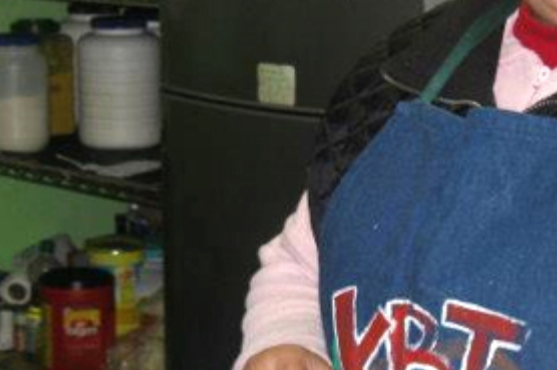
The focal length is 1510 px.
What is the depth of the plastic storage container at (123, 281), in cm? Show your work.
Opposite edges: (96, 239), (131, 332)
True span ~ 23.5 cm
Span in the image = sqrt((131 - 96)**2 + (332 - 239)**2) = 99 px
Depth = focal length * true span / span in the image = 1510 * 23.5 / 99 = 358.4 cm
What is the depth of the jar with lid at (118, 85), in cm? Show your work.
Opposite edges: (118, 20), (118, 152)
True span ~ 29.8 cm
Span in the image = 152 - 20 = 132 px
Depth = focal length * true span / span in the image = 1510 * 29.8 / 132 = 340.9 cm
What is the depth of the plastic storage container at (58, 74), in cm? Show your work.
Opposite edges: (56, 27), (65, 136)
True span ~ 26.4 cm
Span in the image = sqrt((65 - 56)**2 + (136 - 27)**2) = 109 px
Depth = focal length * true span / span in the image = 1510 * 26.4 / 109 = 365.7 cm
